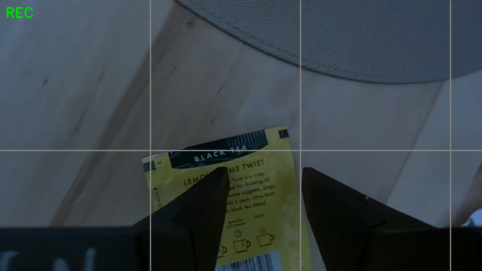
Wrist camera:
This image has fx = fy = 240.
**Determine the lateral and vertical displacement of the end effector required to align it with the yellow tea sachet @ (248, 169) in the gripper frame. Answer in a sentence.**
I'd say 0.8cm left and 1.0cm up.

